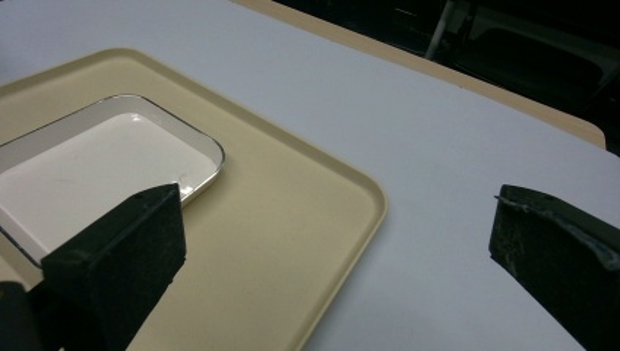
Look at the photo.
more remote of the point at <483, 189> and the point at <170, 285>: The point at <483, 189>
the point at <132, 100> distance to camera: 330 millimetres
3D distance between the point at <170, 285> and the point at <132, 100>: 213 millimetres
